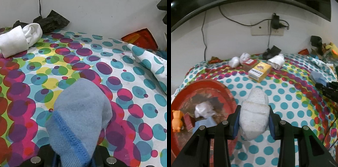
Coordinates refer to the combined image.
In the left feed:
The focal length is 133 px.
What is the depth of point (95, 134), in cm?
8.8
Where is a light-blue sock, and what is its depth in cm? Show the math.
Pixel: (78, 121)
Edge pixels: (49, 118), (97, 141)
Apparent size = √((97 - 49)² + (141 - 118)²) = 53 px
Actual size ≈ 3.8 cm
Depth = focal length · actual size / apparent size = 133 · 3.8 / 53 = 9.5 cm
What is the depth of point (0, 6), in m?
0.28
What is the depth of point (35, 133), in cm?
13.2
